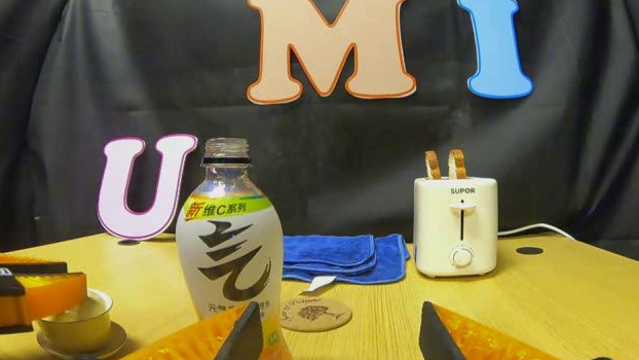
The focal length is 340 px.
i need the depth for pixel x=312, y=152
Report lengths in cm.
approximately 76.1 cm

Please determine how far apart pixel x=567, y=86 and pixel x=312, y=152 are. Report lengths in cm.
approximately 65.4 cm

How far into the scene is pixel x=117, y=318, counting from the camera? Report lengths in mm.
approximately 319 mm

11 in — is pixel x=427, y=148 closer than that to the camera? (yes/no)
no

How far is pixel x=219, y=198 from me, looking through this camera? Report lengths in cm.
approximately 17.6 cm

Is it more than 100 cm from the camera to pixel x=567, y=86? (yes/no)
no

